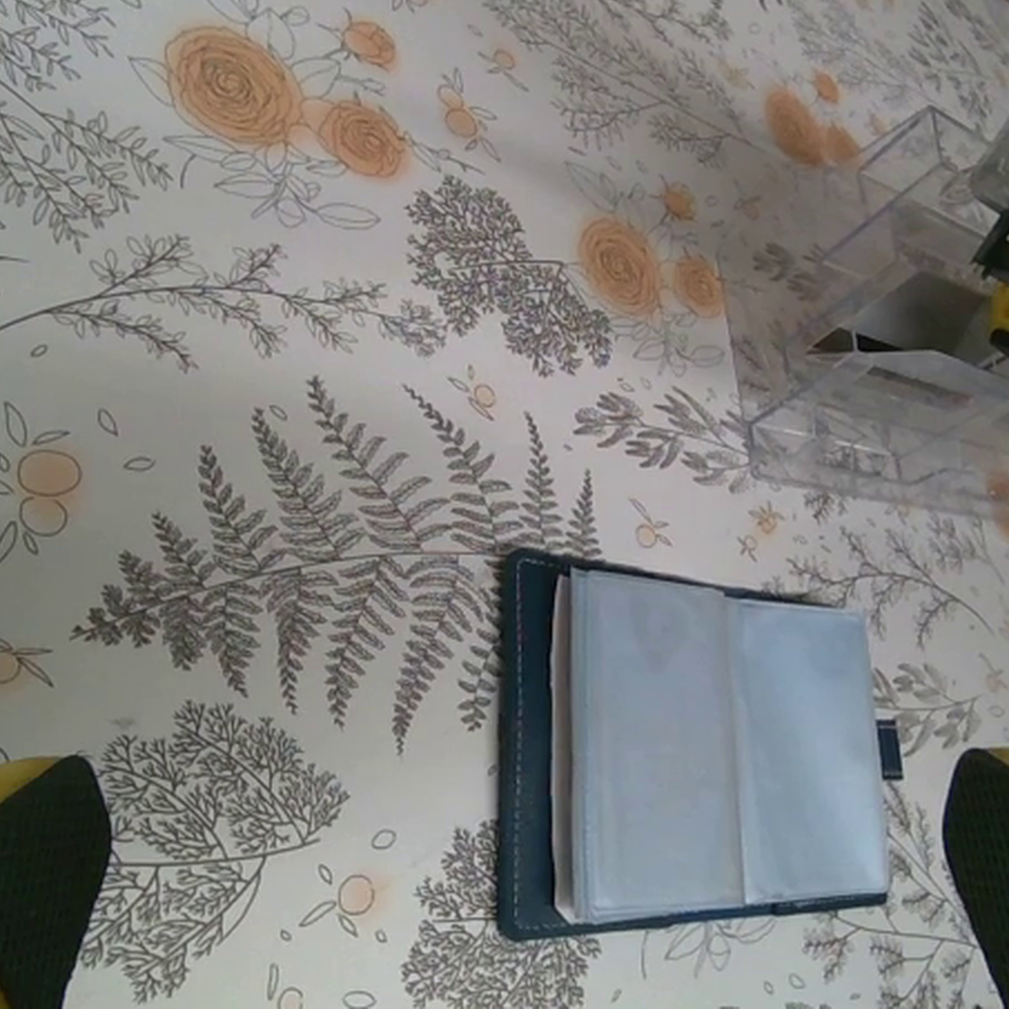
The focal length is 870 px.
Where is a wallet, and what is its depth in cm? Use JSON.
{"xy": [709, 762], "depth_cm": 26.3}
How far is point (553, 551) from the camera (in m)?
0.270
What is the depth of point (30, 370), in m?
0.199
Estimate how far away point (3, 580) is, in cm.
18.4
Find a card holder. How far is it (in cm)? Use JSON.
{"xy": [531, 573], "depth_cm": 25.6}
